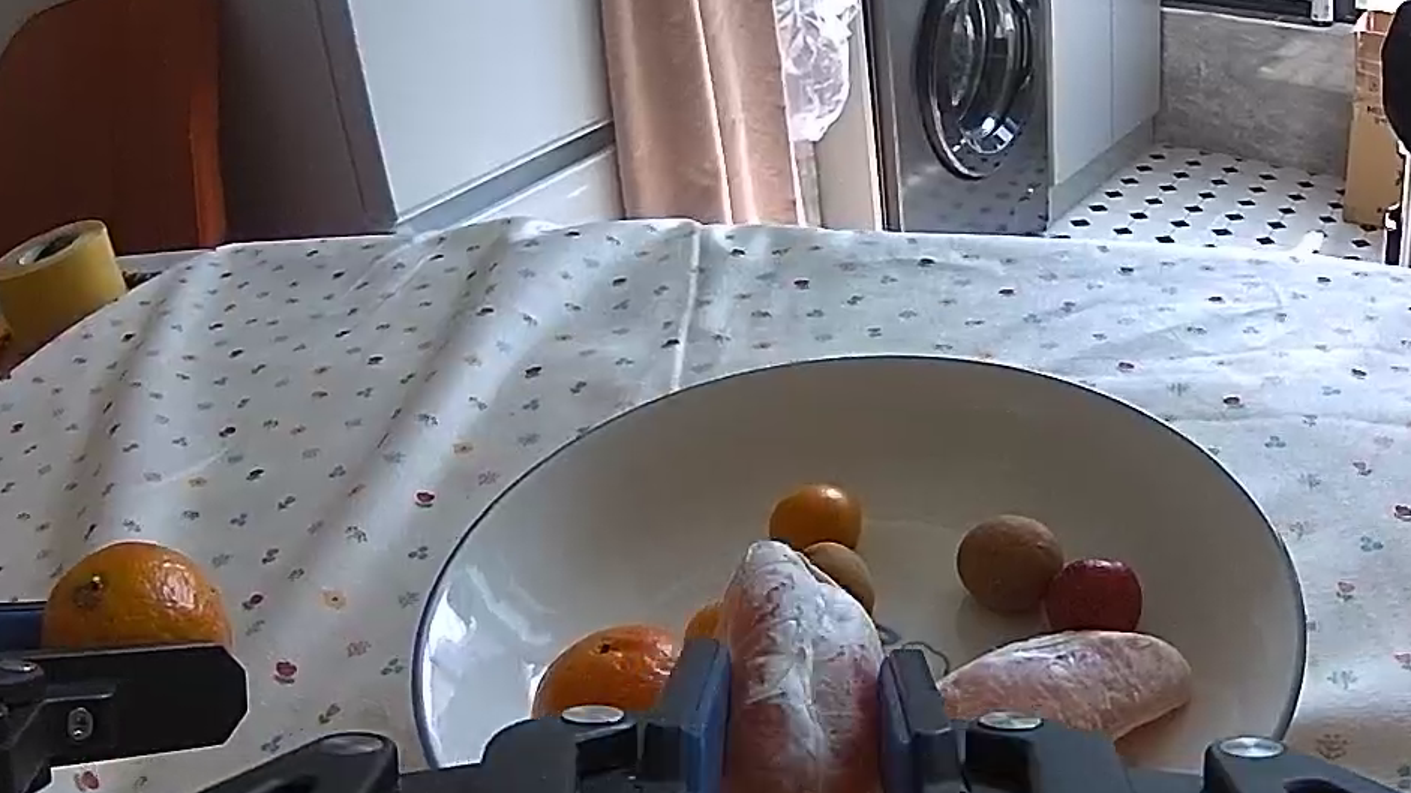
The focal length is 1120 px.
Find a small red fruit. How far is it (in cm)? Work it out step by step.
Position in the image: (1092, 595)
Edge pixels: (1045, 595), (1141, 595)
Apparent size = 1141 - 1045 = 96 px
Physical size ≈ 2.4 cm
Distance = focal length · physical size / apparent size = 1120 · 2.4 / 96 = 28.0 cm
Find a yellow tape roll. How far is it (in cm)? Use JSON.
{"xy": [57, 281], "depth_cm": 51.9}
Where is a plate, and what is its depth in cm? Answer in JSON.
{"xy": [1081, 400], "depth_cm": 31.4}
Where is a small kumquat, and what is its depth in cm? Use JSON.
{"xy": [814, 517], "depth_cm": 30.2}
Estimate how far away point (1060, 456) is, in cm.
31.0
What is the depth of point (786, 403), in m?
0.336
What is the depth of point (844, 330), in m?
0.448
